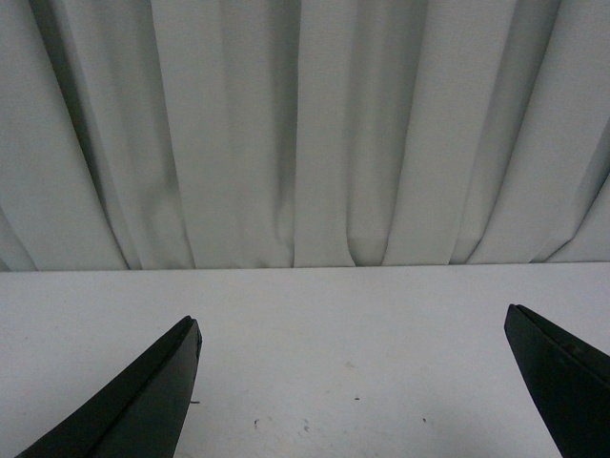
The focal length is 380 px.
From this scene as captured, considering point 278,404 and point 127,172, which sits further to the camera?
point 127,172

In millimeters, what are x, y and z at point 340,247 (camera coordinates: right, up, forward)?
(48, -19, 515)

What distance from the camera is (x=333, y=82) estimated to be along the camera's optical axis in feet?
1.22

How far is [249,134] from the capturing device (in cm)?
41.6

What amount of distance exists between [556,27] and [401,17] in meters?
0.14

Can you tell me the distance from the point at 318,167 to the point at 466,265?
10.93 inches

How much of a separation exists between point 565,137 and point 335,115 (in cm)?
25.4

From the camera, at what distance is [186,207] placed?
1.514 ft

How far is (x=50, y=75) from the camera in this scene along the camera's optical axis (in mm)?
386

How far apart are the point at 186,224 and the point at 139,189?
7.0 cm

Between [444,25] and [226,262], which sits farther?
[226,262]

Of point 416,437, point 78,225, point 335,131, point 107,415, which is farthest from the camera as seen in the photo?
point 78,225

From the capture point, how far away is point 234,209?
0.47 metres

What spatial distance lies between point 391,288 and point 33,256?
49.3cm

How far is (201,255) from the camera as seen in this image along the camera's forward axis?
51.8 cm

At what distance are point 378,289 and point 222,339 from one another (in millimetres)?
212

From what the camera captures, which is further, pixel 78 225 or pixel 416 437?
pixel 78 225

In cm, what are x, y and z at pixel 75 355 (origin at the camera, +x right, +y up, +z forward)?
(-25.6, -13.6, 42.0)

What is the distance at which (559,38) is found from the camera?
0.35 meters

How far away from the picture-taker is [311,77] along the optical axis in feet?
1.21

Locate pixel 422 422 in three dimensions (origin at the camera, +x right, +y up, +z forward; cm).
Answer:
(10.8, -17.3, 34.6)

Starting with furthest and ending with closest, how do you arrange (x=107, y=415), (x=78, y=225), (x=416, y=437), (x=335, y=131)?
(x=78, y=225) → (x=335, y=131) → (x=416, y=437) → (x=107, y=415)

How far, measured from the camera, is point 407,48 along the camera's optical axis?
375 millimetres
